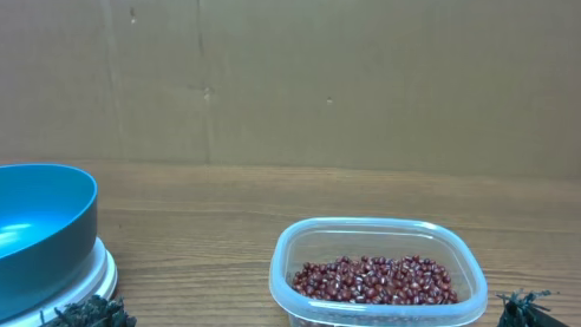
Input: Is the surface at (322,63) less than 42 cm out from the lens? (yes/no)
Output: no
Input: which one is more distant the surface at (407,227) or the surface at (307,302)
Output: surface at (407,227)
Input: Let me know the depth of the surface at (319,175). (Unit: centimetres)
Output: 60.7
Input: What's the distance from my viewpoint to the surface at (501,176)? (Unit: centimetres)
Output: 60.7
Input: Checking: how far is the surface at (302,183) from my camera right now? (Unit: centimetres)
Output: 57.9
